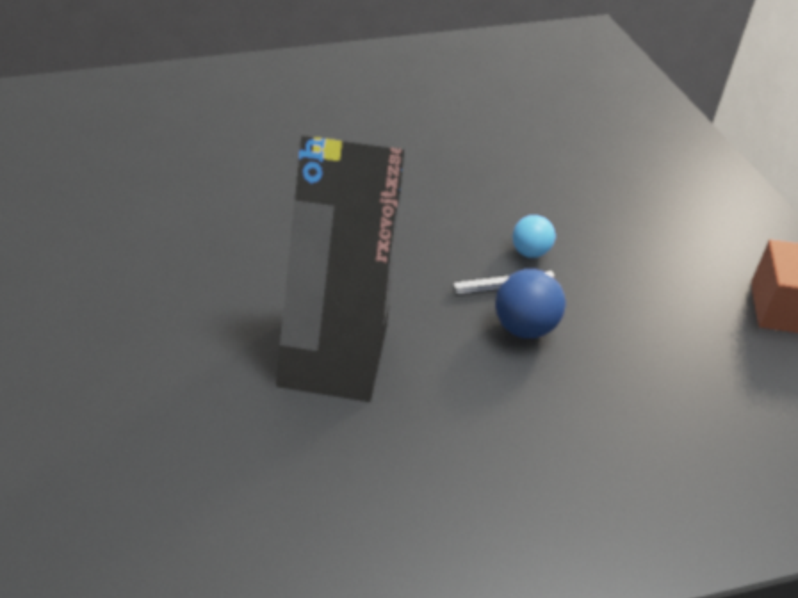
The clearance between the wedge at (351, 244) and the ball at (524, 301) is 6.2 centimetres.
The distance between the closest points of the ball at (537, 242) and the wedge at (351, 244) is 10.6 centimetres.
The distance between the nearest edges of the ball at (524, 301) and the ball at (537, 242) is 3.8 centimetres.
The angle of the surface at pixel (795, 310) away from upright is 0 deg.
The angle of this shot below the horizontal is 43 deg.
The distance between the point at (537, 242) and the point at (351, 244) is 15.4 centimetres.
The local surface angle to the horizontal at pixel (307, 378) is 64 deg.
